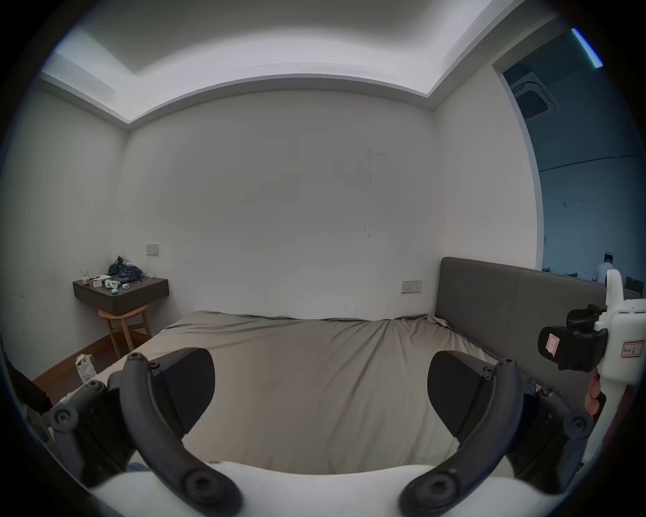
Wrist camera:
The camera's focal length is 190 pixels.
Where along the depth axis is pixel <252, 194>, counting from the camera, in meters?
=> Roughly 1.258 m.
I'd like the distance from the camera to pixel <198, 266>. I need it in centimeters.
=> Somewhere near 128.3 cm.
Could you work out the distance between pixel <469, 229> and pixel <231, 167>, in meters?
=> Around 1.781 m, point to point.
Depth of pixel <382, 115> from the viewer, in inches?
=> That's 48.7 in.
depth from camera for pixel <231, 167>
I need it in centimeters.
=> Somewhere near 122.7 cm.
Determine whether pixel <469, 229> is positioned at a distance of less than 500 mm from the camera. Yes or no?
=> no
